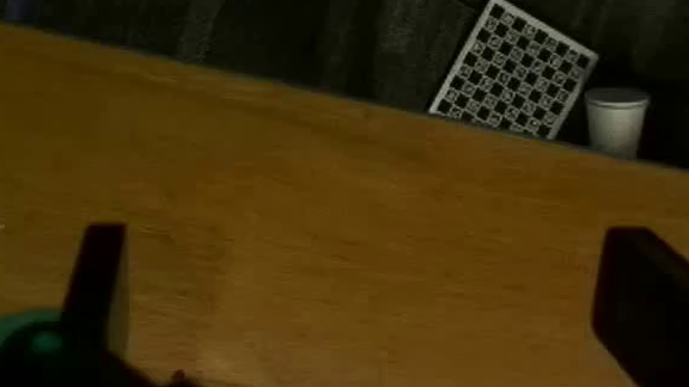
> Which one is more distant from the lens: the spot at pixel 409,24 or the spot at pixel 116,386? Format: JSON
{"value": "spot at pixel 409,24"}
> What's the straight distance from the spot at pixel 343,362 over to the spot at pixel 506,45, in millimeters? Format: JSON
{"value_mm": 1098}
> Depth reading at the spot at pixel 506,45, in millimeters? Format: JSON
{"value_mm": 1447}
